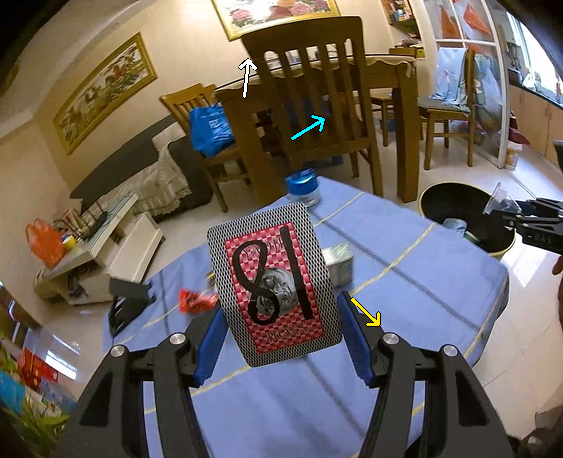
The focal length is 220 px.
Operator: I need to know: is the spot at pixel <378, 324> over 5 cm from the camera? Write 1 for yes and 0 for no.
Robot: 1
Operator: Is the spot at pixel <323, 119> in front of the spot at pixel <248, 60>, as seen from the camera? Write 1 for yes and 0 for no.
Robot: 1
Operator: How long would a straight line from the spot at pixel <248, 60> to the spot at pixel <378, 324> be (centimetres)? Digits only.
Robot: 233.6
